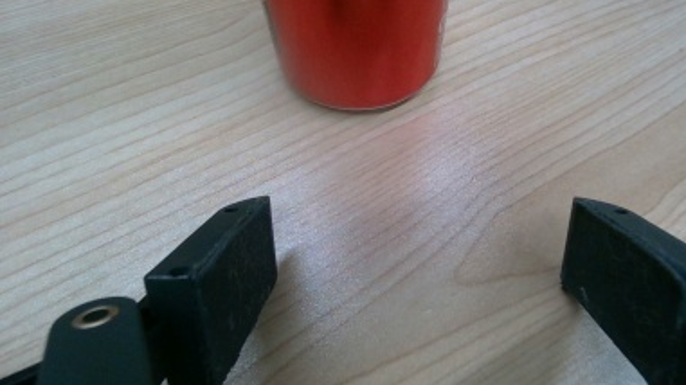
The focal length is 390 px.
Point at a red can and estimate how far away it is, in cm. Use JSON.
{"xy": [357, 31], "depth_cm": 10.5}
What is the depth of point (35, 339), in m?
0.096
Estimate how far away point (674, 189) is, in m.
0.117
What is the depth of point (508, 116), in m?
0.130
